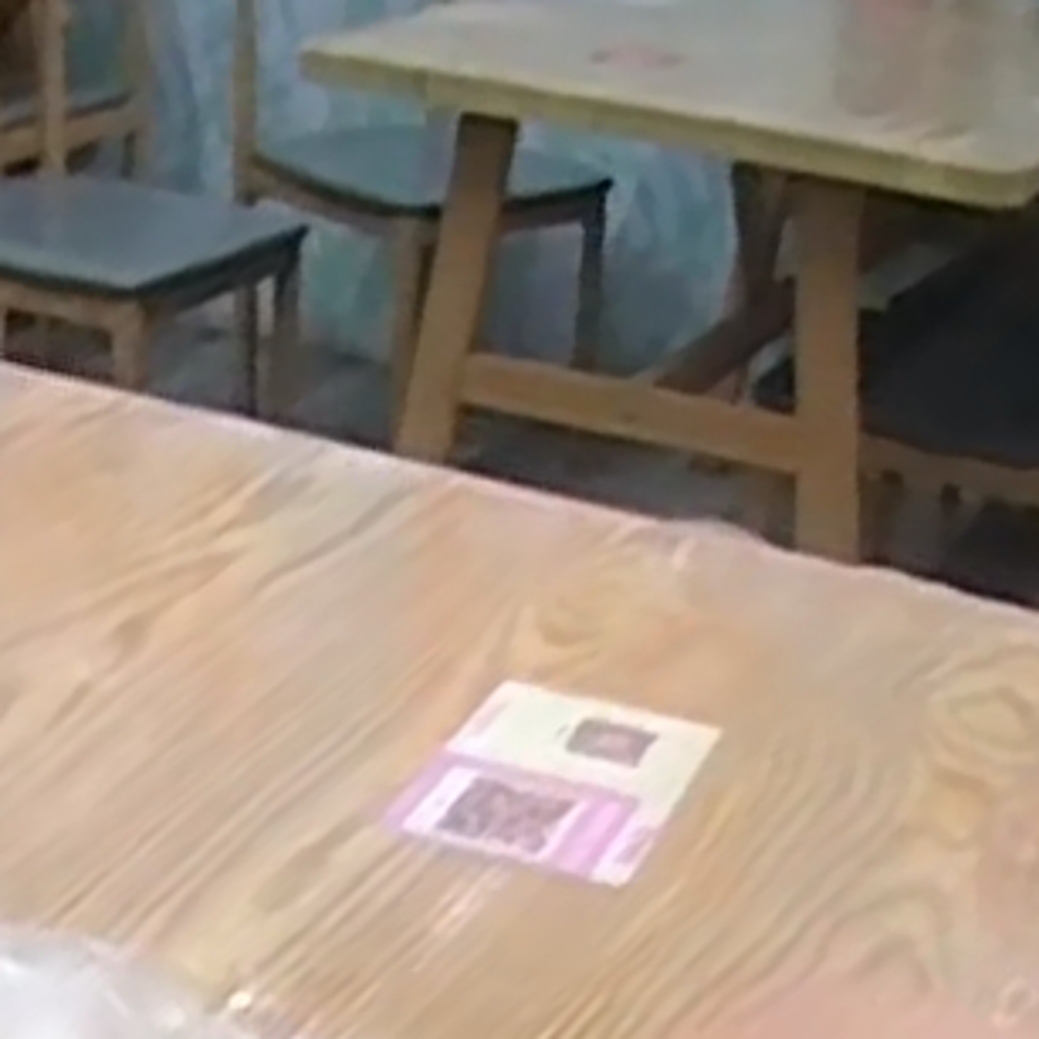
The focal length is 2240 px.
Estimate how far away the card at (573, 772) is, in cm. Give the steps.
Opposite edges: (390, 821), (717, 732)
True span ≈ 12.1 cm
Span in the image = sqrt((717 - 390)^2 + (821 - 732)^2) = 339 px
Distance = focal length * true span / span in the image = 2240 * 12.1 / 339 = 80.0 cm
